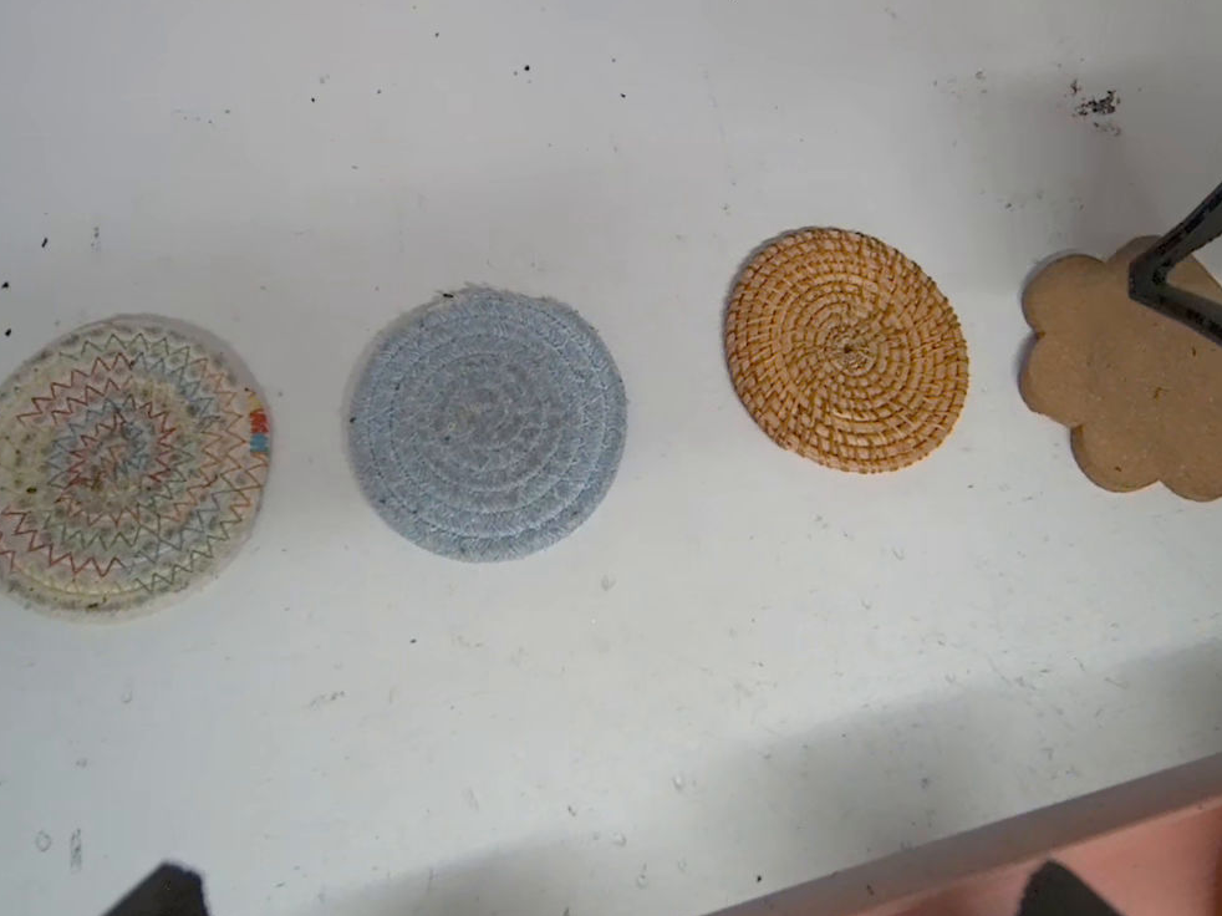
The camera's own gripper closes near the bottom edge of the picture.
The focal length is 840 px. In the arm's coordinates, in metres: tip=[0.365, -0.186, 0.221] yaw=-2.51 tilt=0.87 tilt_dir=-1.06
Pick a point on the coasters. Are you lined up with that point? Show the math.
Coasters: at (487, 426)
Spot straight below the gripper: (518, 834)
Error right in the image ≈ -0.017 m
Error up in the image ≈ 0.136 m
Image right, in the arm's axes = (cos(yaw), sin(yaw)) = (cos(-2.51), sin(-2.51)) = (-0.807, -0.590)
Image up, in the arm's axes = (-sin(yaw), cos(yaw)) = (0.590, -0.807)
Move = error right * image right + error up * image up = -0.017 * (-0.807, -0.590) + 0.136 * (0.590, -0.807) = (0.094, -0.100) m
Goal = tip + move = (0.365, -0.186) + (0.094, -0.100) = (0.459, -0.286) m
Distance to move = sqrt(0.094^2 + (-0.100)^2) = 0.137 m
Lined up (within 0.02 m)? 0.137 >= 0.02, so no
